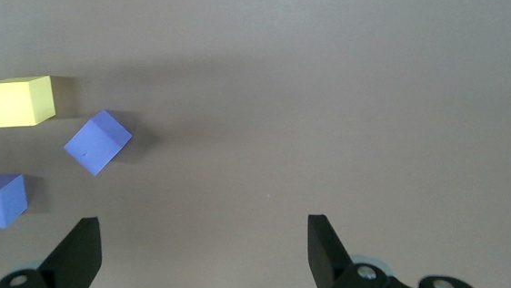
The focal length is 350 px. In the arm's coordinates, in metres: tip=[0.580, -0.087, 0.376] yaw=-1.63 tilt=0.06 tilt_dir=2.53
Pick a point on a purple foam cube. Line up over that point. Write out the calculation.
Purple foam cube: at (99, 141)
Where the gripper would land: (226, 90)
Gap right in the image ≈ -0.177 m
Gap up in the image ≈ -0.062 m
Image right, in the arm's axes = (cos(yaw), sin(yaw)) = (cos(-1.63), sin(-1.63)) = (-0.059, -0.998)
Image up, in the arm's axes = (-sin(yaw), cos(yaw)) = (0.998, -0.059)
Move = gap right · image right + gap up · image up = -0.177 · (-0.059, -0.998) + (-0.062) · (0.998, -0.059) = (-0.051, 0.180) m
New position = tip + move = (0.580, -0.087) + (-0.051, 0.180) = (0.529, 0.093) m
Length of the move = √((-0.051)² + 0.180²) = 0.187 m
Lined up before the move (within 0.02 m)? 0.187 ≥ 0.02, so no
